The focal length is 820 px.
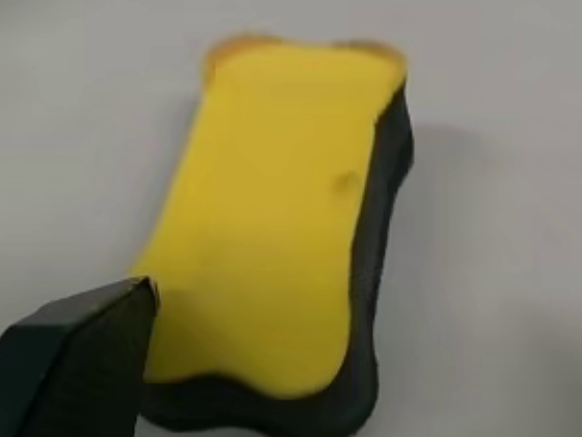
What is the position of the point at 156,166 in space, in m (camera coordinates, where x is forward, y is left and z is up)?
(0.160, 0.026, 0.010)

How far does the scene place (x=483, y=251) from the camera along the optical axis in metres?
0.145

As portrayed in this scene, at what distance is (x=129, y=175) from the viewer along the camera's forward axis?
0.159 metres

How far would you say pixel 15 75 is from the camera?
0.178 m

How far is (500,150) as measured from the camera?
0.162m

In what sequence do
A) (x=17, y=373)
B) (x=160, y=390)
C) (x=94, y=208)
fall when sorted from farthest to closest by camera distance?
(x=94, y=208) > (x=160, y=390) > (x=17, y=373)

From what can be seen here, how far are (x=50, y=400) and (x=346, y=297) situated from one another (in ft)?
0.178

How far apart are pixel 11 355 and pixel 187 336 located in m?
0.041

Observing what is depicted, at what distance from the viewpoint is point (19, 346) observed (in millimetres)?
75

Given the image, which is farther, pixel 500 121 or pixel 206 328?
pixel 500 121

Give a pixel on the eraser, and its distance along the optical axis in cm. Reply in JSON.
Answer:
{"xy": [278, 237], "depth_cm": 12.3}

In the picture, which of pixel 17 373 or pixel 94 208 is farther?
pixel 94 208

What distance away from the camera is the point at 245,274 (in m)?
0.119

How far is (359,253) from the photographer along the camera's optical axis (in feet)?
0.415

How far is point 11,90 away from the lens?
0.175 metres

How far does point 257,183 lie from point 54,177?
50 mm

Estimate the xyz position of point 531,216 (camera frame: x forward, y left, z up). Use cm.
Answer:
(15.1, -4.5, 0.0)

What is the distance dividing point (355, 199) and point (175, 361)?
3.7cm
